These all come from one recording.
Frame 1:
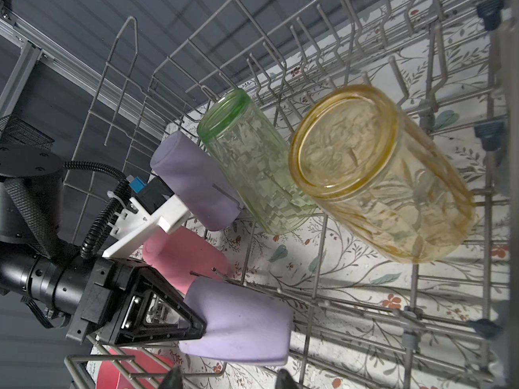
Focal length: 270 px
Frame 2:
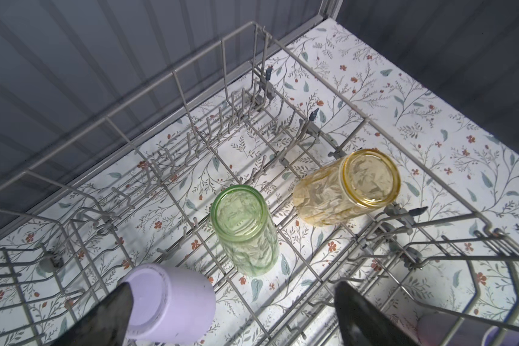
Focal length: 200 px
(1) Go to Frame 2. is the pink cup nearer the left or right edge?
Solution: left
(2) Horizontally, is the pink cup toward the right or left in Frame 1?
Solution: left
